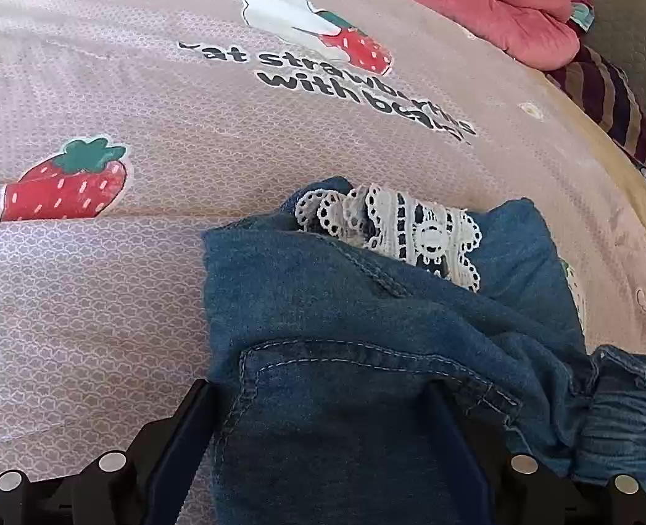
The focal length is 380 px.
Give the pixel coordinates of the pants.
(380, 396)
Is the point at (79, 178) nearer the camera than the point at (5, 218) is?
Nope.
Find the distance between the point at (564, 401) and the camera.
Roughly 10.5cm.
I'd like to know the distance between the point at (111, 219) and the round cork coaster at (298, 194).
Not in frame.
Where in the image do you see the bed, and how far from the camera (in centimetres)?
(41, 303), 11.0cm
